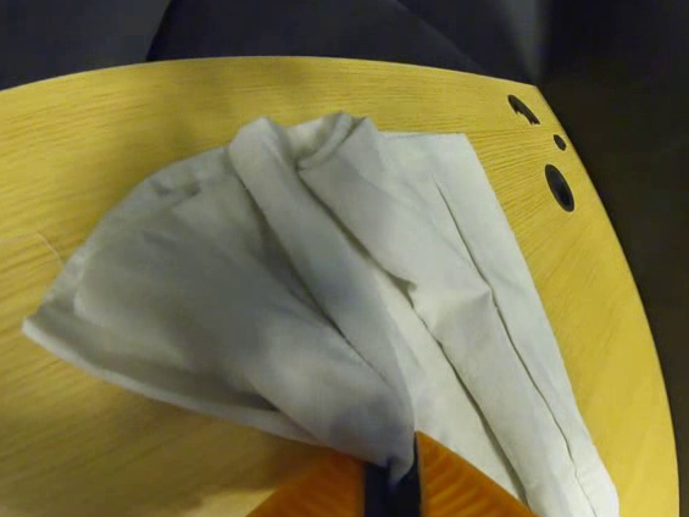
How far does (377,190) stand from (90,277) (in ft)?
0.40

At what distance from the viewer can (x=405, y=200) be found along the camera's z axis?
0.18 meters

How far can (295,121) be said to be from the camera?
0.581 feet

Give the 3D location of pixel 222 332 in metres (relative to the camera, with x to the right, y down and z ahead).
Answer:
(-0.041, 0.027, 0.122)

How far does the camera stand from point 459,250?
0.647 ft

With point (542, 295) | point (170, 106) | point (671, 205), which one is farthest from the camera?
point (671, 205)

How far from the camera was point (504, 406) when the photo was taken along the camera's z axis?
0.592 feet

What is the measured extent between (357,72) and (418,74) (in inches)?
2.56

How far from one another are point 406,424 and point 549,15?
0.55 metres

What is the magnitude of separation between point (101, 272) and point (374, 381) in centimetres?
10.6

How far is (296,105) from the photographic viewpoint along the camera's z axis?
18.1 centimetres

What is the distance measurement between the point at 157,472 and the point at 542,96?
0.59m

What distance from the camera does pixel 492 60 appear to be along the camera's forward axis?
0.43 metres

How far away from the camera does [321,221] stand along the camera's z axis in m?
0.15

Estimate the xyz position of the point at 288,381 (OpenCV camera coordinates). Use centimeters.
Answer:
(-2.0, 4.7, 12.7)

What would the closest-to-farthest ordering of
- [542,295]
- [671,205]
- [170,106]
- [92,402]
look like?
[92,402] < [170,106] < [542,295] < [671,205]

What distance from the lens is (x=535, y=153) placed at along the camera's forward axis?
33.4cm

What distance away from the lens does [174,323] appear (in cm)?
11.6

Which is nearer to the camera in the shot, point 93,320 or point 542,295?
point 93,320

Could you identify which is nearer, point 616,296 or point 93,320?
point 93,320

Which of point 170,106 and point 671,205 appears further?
point 671,205

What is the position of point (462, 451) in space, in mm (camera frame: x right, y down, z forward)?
(53, 104, 157)

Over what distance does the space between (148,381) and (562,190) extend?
391mm
